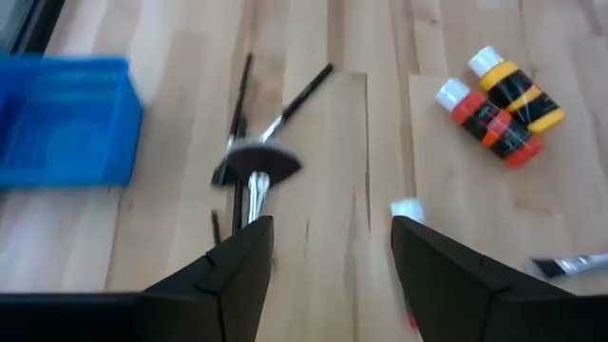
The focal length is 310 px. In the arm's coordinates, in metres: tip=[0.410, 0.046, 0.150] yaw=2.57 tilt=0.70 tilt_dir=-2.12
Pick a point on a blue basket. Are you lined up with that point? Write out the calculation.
Blue basket: at (70, 104)
Where the gripper would land if lowered straight down: (323, 262)
Offset right in the picture ≈ -0.256 m
Offset up in the picture ≈ 0.154 m
Picture right, in the arm's axes = (cos(yaw), sin(yaw)) = (cos(2.57), sin(2.57)) = (-0.841, 0.541)
Picture up, in the arm's axes = (-sin(yaw), cos(yaw)) = (-0.541, -0.841)
Move = offset right · picture right + offset up · picture up = -0.256 · (-0.841, 0.541) + 0.154 · (-0.541, -0.841) = (0.132, -0.268) m
Target = tip + move = (0.410, 0.046) + (0.132, -0.268) = (0.542, -0.222) m
Length of the move = √(0.132² + (-0.268)²) = 0.299 m
Lined up (within 0.02 m)? 0.299 ≥ 0.02, so no
